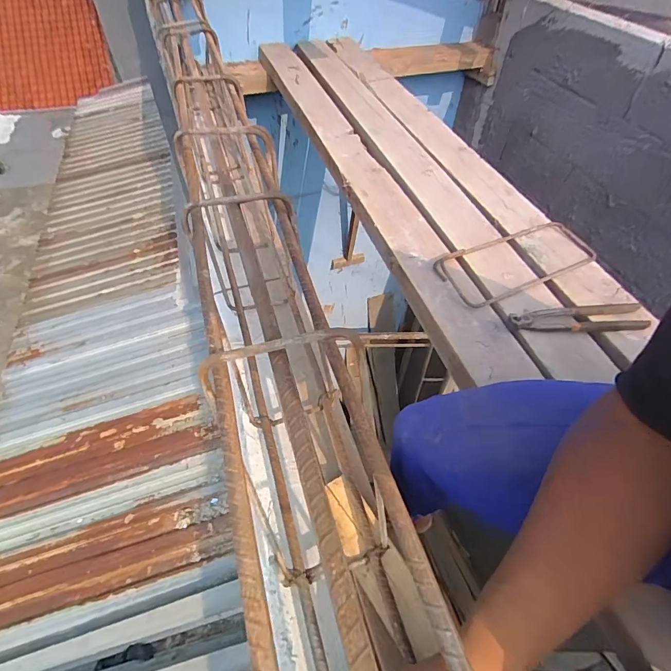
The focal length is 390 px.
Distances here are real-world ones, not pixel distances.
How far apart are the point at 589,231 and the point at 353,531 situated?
1493 millimetres

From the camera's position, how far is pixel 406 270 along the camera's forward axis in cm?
73.0

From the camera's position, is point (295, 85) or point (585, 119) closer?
point (295, 85)

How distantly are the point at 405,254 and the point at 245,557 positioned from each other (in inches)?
25.16

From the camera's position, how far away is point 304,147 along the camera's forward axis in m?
1.77

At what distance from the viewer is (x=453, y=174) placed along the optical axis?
911 millimetres

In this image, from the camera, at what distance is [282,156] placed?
5.892 feet

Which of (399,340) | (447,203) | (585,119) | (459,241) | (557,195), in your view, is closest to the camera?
(459,241)

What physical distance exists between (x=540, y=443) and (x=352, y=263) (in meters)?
2.10

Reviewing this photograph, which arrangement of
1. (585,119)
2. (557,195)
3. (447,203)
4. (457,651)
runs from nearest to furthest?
(457,651) → (447,203) → (585,119) → (557,195)

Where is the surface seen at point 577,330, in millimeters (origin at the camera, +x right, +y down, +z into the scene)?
(391, -9, 632)

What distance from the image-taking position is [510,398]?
0.48 m

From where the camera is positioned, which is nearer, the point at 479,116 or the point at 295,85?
the point at 295,85

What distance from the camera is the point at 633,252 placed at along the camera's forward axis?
132.4 centimetres

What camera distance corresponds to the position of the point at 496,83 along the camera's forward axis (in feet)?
5.67

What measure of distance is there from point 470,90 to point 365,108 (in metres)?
0.99

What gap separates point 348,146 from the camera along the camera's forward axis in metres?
1.01

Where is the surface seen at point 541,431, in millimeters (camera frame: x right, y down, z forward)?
(224, 105, 425)

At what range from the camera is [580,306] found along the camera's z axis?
2.137 feet

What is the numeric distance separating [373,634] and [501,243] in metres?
0.68

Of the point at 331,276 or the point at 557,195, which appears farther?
the point at 331,276

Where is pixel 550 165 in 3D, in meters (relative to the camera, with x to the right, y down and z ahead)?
(0.852, -0.673, 1.545)

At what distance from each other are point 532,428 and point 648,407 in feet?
0.51
